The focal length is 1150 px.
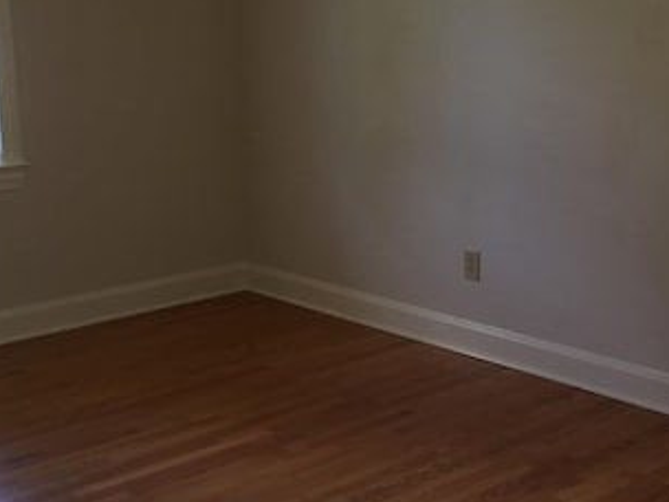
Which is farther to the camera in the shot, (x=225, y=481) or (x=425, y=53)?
(x=425, y=53)

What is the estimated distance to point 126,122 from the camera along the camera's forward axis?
17.7 feet

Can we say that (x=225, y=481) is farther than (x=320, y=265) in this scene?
No

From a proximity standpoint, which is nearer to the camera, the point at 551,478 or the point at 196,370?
the point at 551,478

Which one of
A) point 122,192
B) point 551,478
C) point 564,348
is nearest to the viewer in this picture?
point 551,478

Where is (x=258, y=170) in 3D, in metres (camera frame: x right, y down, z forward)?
(-0.37, -0.40, 5.74)

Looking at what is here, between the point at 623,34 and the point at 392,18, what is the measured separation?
47.2 inches

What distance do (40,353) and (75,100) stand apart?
3.70 feet

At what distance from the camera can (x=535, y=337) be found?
14.7ft

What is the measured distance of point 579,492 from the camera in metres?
3.43

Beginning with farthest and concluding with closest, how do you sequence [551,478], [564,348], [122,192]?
[122,192] → [564,348] → [551,478]

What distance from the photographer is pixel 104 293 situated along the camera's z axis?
544 centimetres

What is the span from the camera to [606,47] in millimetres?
4000

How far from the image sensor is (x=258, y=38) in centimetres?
557

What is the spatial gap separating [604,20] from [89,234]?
8.50 ft

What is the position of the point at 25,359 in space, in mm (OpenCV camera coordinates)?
(-1276, 452, 4896)

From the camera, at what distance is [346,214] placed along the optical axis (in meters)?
5.28

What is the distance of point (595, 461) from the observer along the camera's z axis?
3649 millimetres

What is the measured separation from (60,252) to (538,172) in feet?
7.33

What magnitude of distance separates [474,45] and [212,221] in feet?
6.06

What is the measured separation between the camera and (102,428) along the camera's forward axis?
4099mm

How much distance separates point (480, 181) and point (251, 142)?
1.54m

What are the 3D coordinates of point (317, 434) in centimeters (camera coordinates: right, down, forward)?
(-5, 63, 397)
